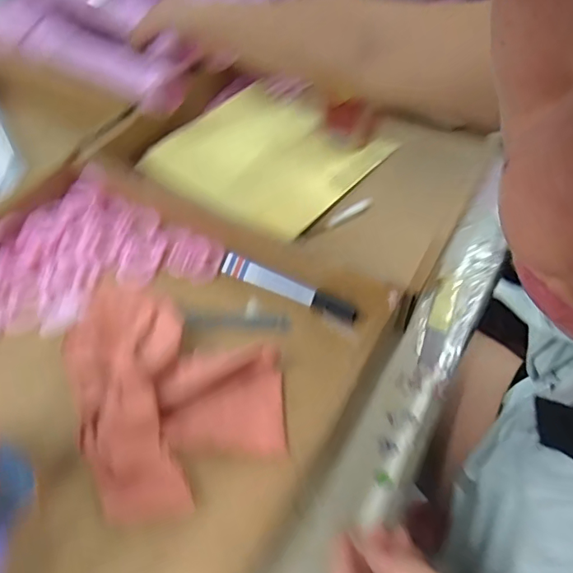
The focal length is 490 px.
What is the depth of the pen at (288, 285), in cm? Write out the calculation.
Edges: (222, 261), (358, 314)
True span parallel to the image plane: about 13.4 cm
Apparent span = sqrt((358 - 222)^2 + (314 - 261)^2) = 146 px
Depth = focal length * true span / apparent span = 490 * 13.4 / 146 = 45.0 cm
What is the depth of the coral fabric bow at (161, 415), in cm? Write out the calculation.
Edges: (130, 285), (130, 521)
True span parallel to the image plane: about 18.8 cm
Apparent span = 521 - 285 = 236 px
Depth = focal length * true span / apparent span = 490 * 18.8 / 236 = 39.0 cm
